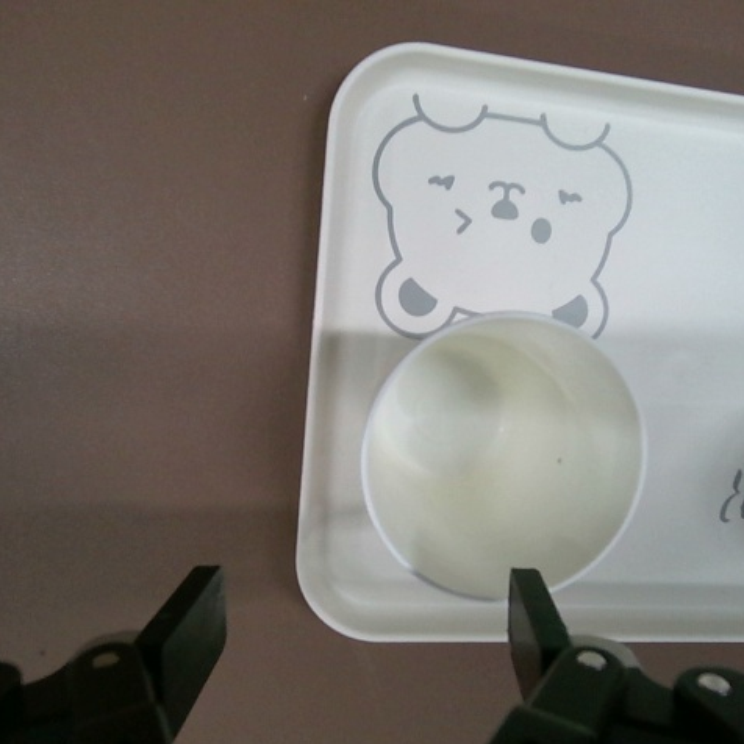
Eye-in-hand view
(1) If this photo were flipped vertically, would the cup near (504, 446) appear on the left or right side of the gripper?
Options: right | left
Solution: right
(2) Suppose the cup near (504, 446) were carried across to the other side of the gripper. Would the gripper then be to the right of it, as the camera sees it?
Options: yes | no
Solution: yes
